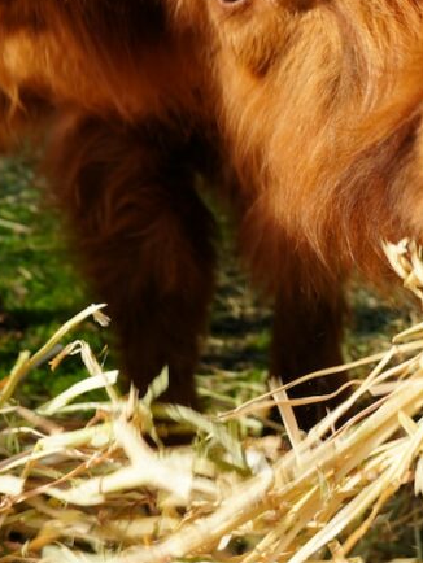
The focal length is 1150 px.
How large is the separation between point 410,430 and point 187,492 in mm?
390

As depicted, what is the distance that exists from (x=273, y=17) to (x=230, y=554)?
3.37ft

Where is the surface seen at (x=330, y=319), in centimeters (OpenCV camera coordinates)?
(35, 11, 341)

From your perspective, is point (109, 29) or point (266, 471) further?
point (109, 29)

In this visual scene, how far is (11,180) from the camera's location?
6803mm

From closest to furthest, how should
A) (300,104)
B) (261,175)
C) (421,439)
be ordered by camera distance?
(421,439)
(300,104)
(261,175)

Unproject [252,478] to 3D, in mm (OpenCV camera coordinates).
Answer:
(74, 349, 2108)

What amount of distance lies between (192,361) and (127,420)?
47.3 inches

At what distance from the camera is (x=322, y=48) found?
217 cm

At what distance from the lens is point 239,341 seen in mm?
4622

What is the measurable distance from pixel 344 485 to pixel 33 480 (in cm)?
77

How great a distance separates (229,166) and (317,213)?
76 centimetres

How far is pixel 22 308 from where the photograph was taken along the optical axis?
5.01 m

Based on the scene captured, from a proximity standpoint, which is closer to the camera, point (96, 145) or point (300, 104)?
point (300, 104)

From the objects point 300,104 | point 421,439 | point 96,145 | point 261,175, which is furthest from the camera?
point 96,145

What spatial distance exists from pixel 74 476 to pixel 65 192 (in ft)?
3.74

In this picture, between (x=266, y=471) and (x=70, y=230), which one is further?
(x=70, y=230)

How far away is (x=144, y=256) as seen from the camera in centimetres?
314

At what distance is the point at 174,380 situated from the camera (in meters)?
3.27

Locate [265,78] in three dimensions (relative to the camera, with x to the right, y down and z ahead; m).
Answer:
(0.11, -0.43, 2.38)

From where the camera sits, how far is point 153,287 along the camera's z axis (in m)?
3.17

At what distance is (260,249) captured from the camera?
9.65 feet

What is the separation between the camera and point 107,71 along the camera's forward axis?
2.77 meters
